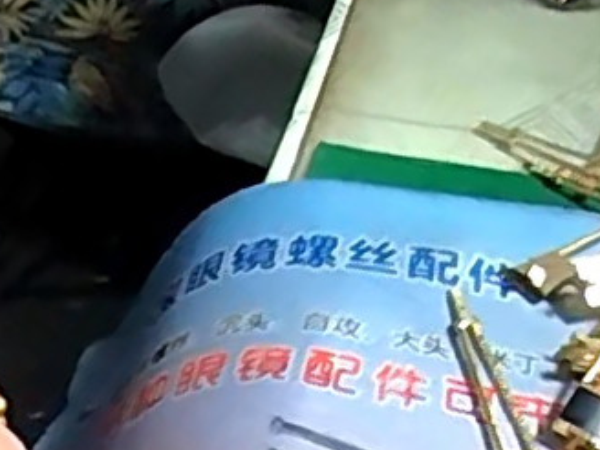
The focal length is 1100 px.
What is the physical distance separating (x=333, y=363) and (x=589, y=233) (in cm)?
8.5

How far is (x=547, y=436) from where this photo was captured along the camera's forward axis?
9.65 inches

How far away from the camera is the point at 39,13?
1.186 meters

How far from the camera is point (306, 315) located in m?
0.265

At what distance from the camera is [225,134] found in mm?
687

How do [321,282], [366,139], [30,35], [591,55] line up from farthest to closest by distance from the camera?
[30,35], [591,55], [366,139], [321,282]

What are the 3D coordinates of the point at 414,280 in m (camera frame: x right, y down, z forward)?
(0.029, 0.014, 0.278)

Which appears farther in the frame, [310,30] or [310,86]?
[310,30]

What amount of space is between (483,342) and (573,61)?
14.3cm

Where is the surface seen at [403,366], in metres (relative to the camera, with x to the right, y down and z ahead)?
(0.024, 0.033, 0.258)

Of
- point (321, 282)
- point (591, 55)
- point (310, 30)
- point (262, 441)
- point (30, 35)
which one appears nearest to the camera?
point (262, 441)

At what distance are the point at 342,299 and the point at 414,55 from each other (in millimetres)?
127

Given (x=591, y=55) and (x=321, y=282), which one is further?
(x=591, y=55)

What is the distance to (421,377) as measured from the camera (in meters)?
0.256

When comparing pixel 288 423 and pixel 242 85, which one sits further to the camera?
pixel 242 85

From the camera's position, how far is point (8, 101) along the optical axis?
110.9 centimetres

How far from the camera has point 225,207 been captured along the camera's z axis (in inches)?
12.21

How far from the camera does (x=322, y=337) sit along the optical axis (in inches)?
10.17

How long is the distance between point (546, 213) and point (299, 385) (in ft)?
0.310

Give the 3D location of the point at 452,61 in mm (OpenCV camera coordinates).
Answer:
(52, -55, 369)

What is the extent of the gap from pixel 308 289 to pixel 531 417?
0.205 ft

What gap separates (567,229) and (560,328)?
33 mm

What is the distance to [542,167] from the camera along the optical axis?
0.324 metres
